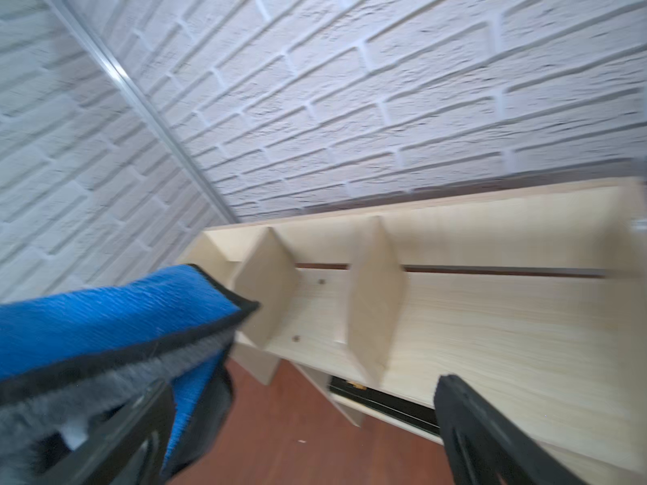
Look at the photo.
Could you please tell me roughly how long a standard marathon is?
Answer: A standard marathon is about 42.2 kilometres long.
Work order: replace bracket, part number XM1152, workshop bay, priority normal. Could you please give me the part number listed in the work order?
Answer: XM1152
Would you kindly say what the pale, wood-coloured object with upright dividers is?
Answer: It is a wooden shelf unit with compartments.
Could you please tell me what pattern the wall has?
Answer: White brick pattern
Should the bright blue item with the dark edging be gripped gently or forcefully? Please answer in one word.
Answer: Gently
i need the depth for the spot at (506, 211)
Answer: 250 millimeters
